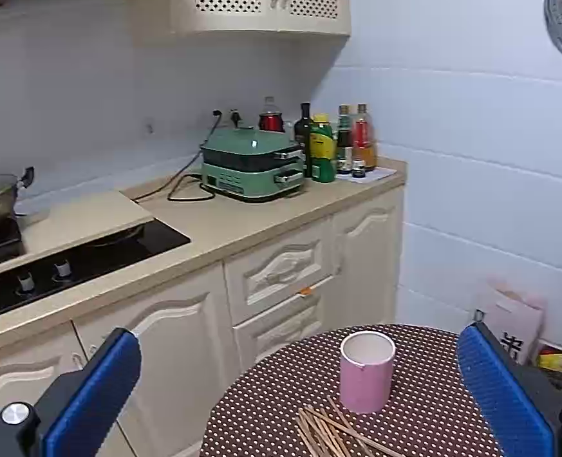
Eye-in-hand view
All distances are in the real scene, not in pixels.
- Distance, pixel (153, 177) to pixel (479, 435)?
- approx. 127cm
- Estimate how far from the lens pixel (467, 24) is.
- approx. 105cm
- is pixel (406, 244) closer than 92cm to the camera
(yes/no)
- no
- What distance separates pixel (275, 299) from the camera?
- approx. 114cm
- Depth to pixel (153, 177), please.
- approx. 138cm
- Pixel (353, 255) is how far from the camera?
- approx. 135cm
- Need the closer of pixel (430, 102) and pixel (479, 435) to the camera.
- pixel (479, 435)
